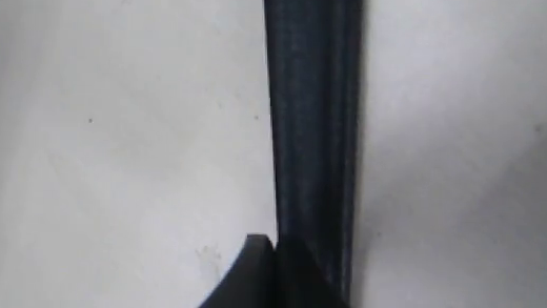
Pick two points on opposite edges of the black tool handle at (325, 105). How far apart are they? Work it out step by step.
Physical span ≈ 2.3 cm
Endpoints: (271, 105), (358, 105)
Span in the image = 358 - 271 = 87 px
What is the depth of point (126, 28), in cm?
17.0
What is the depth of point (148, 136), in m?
0.17
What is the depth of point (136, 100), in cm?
17.5
